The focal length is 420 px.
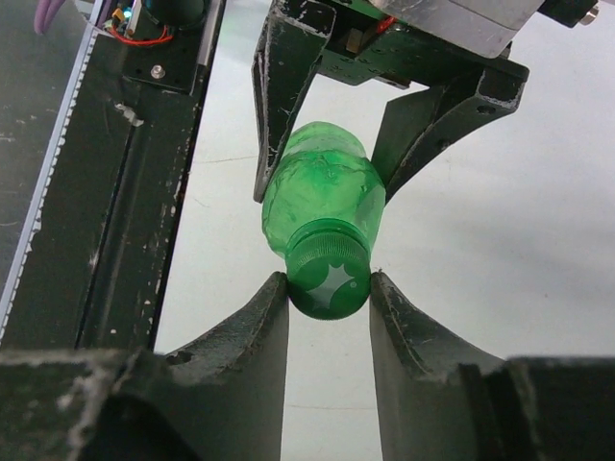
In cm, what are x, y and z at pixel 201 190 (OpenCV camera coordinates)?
(-11.2, -4.2, 44.7)

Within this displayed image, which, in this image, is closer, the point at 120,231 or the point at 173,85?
the point at 120,231

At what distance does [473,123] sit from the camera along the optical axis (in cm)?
17.7

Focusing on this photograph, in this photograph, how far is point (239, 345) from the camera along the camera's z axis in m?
0.084

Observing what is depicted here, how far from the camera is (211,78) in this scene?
0.480 m

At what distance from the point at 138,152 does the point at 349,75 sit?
29.8cm

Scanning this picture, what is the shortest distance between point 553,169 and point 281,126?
1.686ft

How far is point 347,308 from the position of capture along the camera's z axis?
5.53 inches

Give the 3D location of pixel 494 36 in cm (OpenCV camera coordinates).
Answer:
(4.8, -5.0, 10.3)

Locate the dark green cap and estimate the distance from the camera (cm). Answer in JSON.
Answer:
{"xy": [332, 274], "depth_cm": 13.7}

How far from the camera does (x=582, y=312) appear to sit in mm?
518

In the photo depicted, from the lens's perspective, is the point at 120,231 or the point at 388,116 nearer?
the point at 388,116

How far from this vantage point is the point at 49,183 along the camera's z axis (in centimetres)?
41.2

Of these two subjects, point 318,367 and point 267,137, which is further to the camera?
point 318,367

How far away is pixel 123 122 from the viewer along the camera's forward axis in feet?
1.445

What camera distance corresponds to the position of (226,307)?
425 mm

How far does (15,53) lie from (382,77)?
0.410 metres

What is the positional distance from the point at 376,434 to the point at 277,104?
1.221ft
